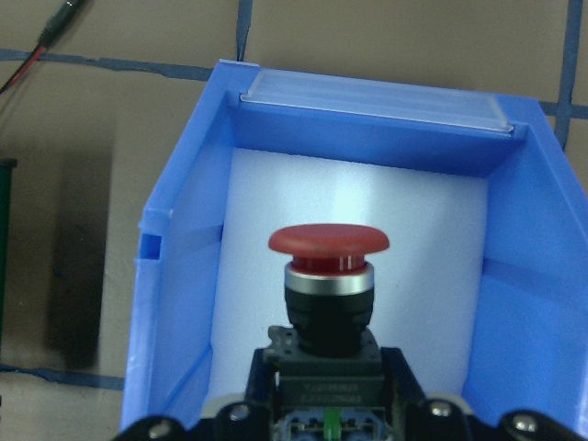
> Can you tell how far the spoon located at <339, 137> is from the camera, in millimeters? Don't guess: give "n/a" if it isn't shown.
n/a
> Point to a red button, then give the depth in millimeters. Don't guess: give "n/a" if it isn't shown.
<329, 269>, 144 mm
